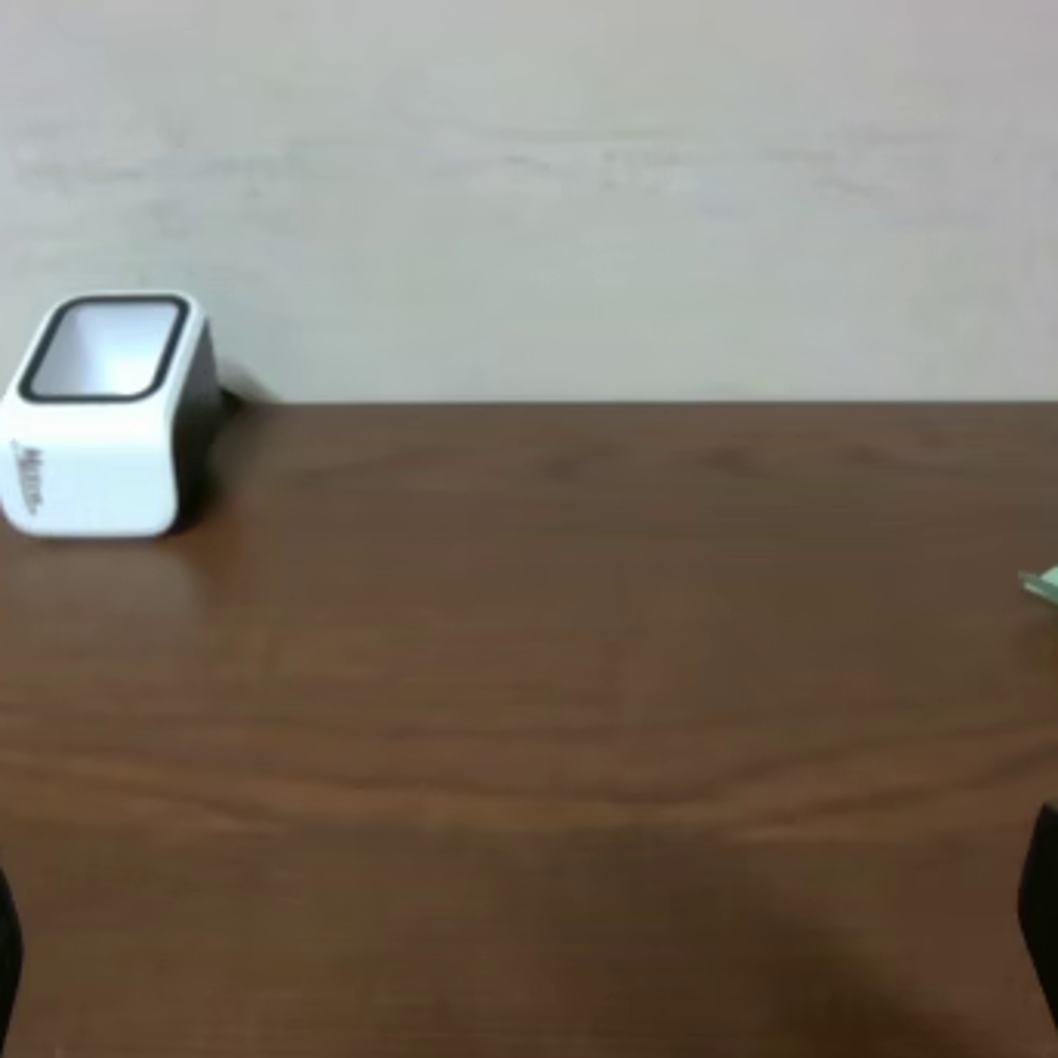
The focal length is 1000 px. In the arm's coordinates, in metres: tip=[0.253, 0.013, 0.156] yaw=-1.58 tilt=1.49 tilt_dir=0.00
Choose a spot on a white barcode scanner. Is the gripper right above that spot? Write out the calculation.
White barcode scanner: at (112, 405)
Where the gripper would land: below the image
Offset right in the image ≈ -0.175 m
Offset up in the image ≈ 0.356 m
Image right, in the arm's axes = (cos(yaw), sin(yaw)) = (cos(-1.58), sin(-1.58)) = (-0.009, -1.000)
Image up, in the arm's axes = (-sin(yaw), cos(yaw)) = (1.000, -0.009)
Move = offset right × image right + offset up × image up = -0.175 × (-0.009, -1.000) + 0.356 × (1.000, -0.009) = (0.358, 0.172) m
Goal = tip + move = (0.253, 0.013) + (0.358, 0.172) = (0.611, 0.185) m
Distance to move = √(0.358² + 0.172²) = 0.397 m
Lined up (within 0.02 m)? 0.397 ≥ 0.02, so no
